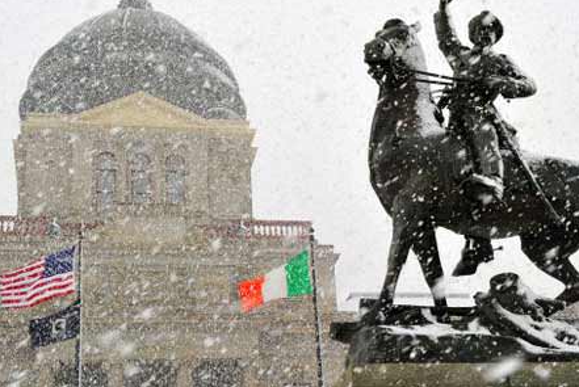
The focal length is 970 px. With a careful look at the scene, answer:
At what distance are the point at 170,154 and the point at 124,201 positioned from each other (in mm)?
3547

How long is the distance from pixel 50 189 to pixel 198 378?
12.6 m

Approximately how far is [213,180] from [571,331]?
127 feet

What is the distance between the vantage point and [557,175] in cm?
696

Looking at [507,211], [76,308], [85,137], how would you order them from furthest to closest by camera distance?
[85,137] → [76,308] → [507,211]

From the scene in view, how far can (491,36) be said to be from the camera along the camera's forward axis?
7217mm

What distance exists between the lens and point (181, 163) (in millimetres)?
44428

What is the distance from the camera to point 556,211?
6954 mm

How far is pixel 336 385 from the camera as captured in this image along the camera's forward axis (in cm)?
599

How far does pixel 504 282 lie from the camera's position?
21.4 ft

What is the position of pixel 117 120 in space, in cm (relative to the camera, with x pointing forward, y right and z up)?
(4453, -781, 334)

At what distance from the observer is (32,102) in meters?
47.7

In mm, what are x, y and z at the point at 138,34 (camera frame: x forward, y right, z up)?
(49327, -7614, 8019)

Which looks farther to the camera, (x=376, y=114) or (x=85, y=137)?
(x=85, y=137)

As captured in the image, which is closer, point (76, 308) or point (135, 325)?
point (76, 308)

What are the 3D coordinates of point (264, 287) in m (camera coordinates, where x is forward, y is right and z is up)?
(23.80, -0.60, -2.30)

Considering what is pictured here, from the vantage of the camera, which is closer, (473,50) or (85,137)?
(473,50)

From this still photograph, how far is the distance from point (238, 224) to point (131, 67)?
12017mm

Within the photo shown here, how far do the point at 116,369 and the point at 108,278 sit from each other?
4.07m

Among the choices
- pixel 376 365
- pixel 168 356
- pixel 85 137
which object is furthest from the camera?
pixel 85 137

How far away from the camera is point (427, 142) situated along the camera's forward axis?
6.63m

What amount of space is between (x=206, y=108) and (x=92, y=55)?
620 cm

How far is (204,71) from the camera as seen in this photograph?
4880 centimetres
